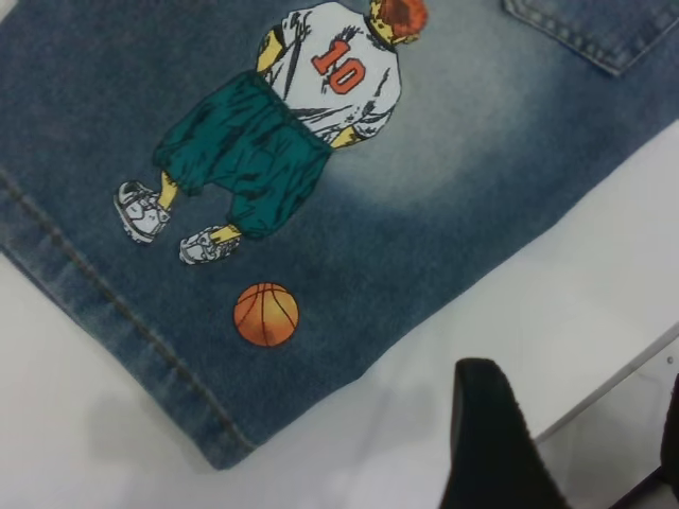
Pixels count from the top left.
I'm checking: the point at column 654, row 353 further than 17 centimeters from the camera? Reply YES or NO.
YES.
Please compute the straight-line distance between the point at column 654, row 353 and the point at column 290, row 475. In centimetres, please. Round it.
About 20 centimeters.
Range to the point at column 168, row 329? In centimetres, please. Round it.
About 28 centimeters.
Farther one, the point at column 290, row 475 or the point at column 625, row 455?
The point at column 625, row 455.
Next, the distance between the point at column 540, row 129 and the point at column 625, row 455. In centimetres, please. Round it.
About 17 centimeters.
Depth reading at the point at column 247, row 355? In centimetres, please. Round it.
About 28 centimeters.
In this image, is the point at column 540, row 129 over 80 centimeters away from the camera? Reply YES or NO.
NO.
